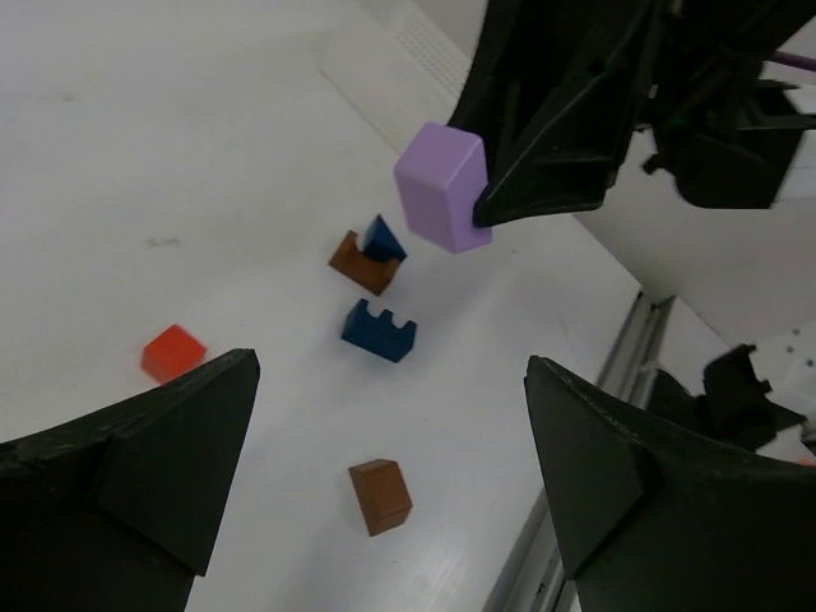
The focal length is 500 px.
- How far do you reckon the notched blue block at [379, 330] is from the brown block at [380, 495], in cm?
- roughly 14 cm
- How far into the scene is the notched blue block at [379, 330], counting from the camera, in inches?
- Around 17 in.
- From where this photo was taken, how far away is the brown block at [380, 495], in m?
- 0.36 m from the camera.
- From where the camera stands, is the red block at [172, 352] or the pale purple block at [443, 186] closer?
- The pale purple block, by the look of it.
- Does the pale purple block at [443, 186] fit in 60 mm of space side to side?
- Yes
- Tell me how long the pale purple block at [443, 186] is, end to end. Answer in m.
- Around 0.05 m, longest side.
